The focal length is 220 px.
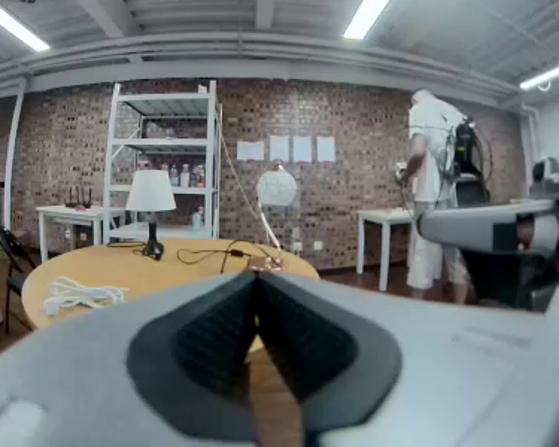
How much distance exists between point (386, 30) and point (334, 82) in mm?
852

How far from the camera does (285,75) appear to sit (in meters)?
2.14

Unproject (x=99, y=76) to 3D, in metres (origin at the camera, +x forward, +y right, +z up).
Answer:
(1.717, -2.127, 1.634)

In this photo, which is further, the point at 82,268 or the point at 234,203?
the point at 234,203

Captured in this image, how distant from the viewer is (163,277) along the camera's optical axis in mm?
644

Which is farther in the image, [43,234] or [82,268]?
[43,234]

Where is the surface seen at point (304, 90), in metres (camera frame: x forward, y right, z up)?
(2.216, 0.329, 1.469)

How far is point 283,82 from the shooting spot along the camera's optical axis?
7.080 ft

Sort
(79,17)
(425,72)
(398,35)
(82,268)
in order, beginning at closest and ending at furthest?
(82,268)
(79,17)
(398,35)
(425,72)

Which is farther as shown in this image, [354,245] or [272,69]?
[354,245]

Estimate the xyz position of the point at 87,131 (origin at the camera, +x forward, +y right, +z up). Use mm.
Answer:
(1824, -2186, 932)

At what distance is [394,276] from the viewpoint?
8.045 ft

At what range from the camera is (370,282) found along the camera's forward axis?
7.811ft

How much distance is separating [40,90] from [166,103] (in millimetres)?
2134

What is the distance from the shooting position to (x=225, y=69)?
200.5 centimetres

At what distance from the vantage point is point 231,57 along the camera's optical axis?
6.525ft

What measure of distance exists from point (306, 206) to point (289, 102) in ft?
3.81

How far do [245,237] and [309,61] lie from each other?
2.15 m

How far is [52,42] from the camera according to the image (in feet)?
4.05

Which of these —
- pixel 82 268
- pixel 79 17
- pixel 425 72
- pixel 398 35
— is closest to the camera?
pixel 82 268

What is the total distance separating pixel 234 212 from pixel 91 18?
262.9 cm

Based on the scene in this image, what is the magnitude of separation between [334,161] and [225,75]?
1559 mm

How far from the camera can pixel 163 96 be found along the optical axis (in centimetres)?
145.5
